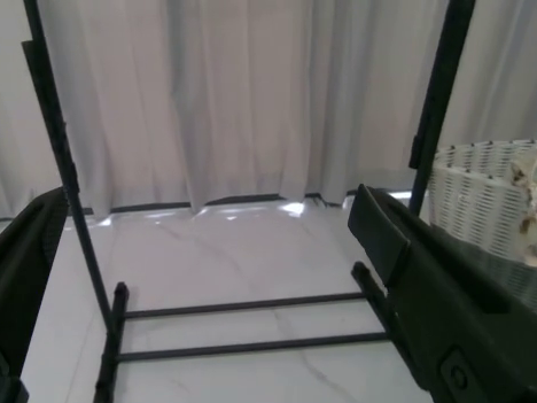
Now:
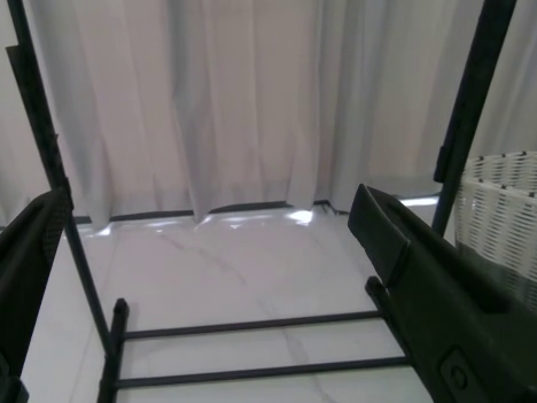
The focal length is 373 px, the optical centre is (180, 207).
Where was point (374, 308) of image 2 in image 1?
[359, 290]
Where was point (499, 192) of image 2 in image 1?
[465, 176]
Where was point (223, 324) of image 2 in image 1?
[217, 305]
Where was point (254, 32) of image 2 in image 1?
[248, 33]
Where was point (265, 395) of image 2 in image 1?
[256, 367]
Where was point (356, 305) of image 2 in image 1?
[341, 288]
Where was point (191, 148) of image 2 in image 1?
[188, 142]
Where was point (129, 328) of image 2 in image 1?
[129, 309]
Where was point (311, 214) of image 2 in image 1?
[303, 206]
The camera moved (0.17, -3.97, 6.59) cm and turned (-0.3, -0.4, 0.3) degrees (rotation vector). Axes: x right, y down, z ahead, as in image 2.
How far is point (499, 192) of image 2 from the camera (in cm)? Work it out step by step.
In image 1: (465, 176)
Lens distortion: small
Corrected for the turn = (465, 176) rotated by (0.3, 0.4, -0.3) degrees = (469, 172)
Parallax in x = 469 - 499 = -30 px
Pixels from centre = 469 - 180 = 289 px
Depth = (focal length * move right - pixels from centre * move ahead) / parallax = (373 * 0.17 - 289 * 6.59) / (-30) = (63.41 - 1904.51) / (-30) = -1841.1 / (-30) = 61.4 cm
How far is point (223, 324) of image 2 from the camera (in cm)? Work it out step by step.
In image 1: (217, 305)
Lens distortion: small
Corrected for the turn = (217, 305) rotated by (0.3, 0.4, -0.3) degrees = (220, 303)
Parallax in y = 303 - 324 = -21 px
Pixels from centre = 303 - 207 = 96 px
Depth = (focal length * move down - pixels from centre * move ahead) / parallax = (373 * (-3.97) - 96 * 6.59) / (-21) = (-1480.81 - 632.64) / (-21) = -2113.45 / (-21) = 100.6 cm
